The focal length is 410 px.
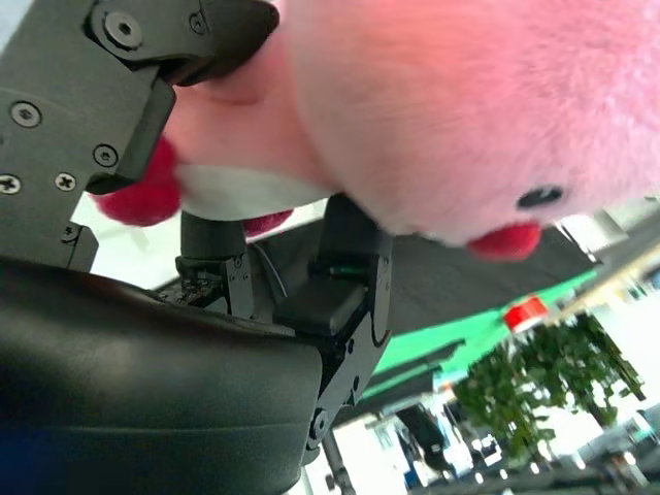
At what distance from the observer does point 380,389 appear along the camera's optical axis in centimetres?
111.0

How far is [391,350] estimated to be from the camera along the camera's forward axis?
78.1 cm

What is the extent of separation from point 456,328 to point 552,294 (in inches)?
8.55

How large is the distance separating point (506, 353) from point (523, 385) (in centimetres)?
30.4

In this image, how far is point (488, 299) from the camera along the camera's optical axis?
0.790 metres

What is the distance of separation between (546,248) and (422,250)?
0.262 metres

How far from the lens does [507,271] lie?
816 millimetres

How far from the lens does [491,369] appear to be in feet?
11.674

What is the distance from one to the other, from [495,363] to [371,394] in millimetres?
2829

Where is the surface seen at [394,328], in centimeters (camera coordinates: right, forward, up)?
(11.2, 73.8, -14.1)

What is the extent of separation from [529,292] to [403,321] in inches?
10.52

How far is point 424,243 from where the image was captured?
2.695ft

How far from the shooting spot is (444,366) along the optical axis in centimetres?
117.7

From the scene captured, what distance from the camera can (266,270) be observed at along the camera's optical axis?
74.3 centimetres

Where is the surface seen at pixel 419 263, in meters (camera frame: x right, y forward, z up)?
(0.170, 0.802, -0.026)

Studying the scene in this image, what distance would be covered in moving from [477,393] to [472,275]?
3187 mm

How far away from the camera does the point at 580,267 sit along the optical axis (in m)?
0.804

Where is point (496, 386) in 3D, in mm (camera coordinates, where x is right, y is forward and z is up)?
(1431, 3535, -1188)
